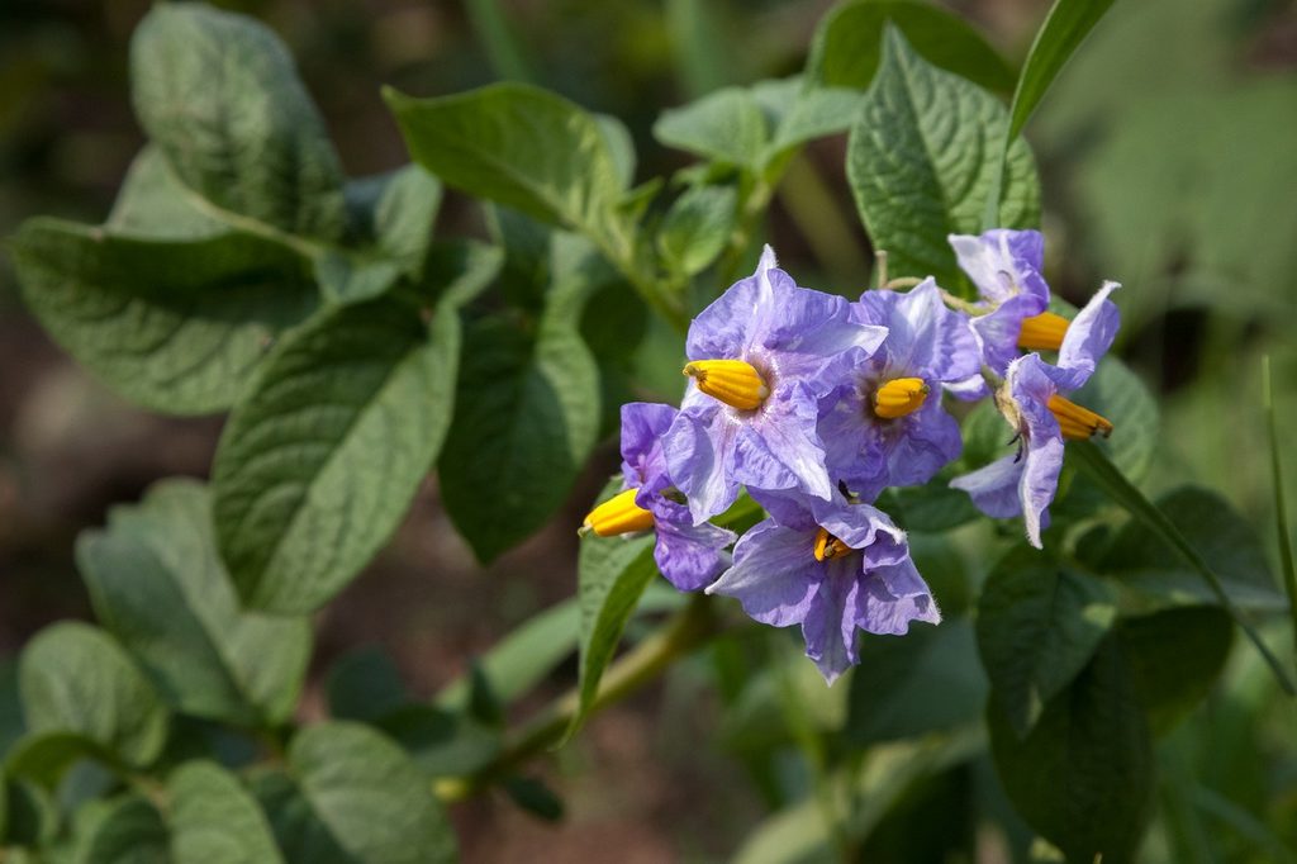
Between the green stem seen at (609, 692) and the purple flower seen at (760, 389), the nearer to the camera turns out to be the purple flower.
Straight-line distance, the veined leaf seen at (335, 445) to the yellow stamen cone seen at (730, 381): 8.2 centimetres.
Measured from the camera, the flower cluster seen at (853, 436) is 24.4 centimetres away.
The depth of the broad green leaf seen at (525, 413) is 30.2 centimetres.
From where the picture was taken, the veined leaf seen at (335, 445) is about 30.2 centimetres away.
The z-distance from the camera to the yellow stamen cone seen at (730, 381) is 24.0 centimetres.
